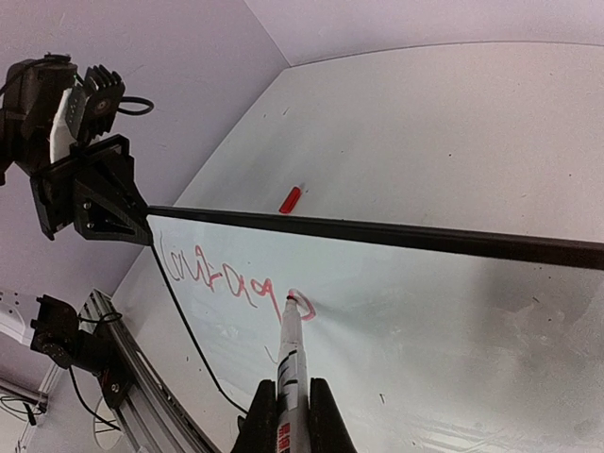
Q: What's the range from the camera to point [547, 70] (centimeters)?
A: 33.0
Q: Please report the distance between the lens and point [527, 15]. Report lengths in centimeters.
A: 36.5
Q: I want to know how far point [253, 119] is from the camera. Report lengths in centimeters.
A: 70.2
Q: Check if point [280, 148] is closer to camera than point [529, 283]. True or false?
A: false
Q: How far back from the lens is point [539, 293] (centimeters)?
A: 7.0
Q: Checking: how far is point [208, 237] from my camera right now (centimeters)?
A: 17.2
